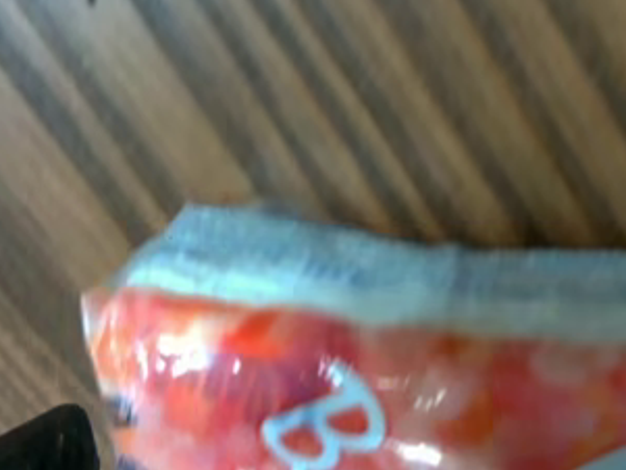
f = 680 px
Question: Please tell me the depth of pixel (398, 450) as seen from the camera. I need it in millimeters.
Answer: approximately 71 millimetres

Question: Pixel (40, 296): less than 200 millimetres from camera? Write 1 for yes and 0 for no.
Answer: 1

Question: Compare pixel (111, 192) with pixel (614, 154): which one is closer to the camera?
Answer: pixel (614, 154)

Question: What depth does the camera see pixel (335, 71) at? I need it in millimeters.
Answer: approximately 84 millimetres

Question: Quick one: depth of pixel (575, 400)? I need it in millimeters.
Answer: approximately 65 millimetres

